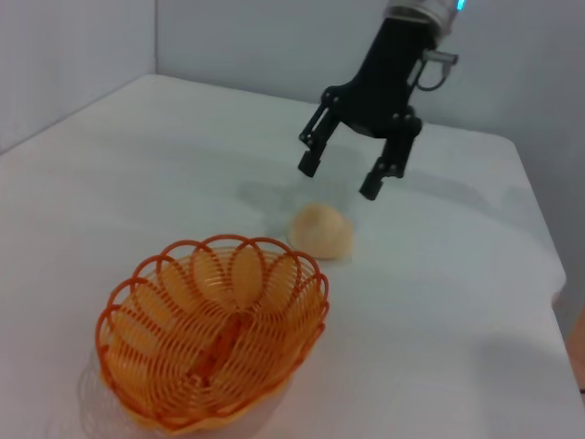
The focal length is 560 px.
> farther from camera: the spot at pixel [448, 346] or the spot at pixel [255, 380]?
the spot at pixel [448, 346]
> Tell me the distance from the camera to the spot at pixel [335, 386]. No need to be exact. Say it as you would aloud.
thirty-six centimetres
> How far is the spot at pixel [415, 341] from me, looking through this camera? No need to be exact. Say it as you would aloud.
forty-one centimetres
> distance camera the spot at pixel [317, 14]
No need to be exact. Say it as you would aloud.
seventy-nine centimetres
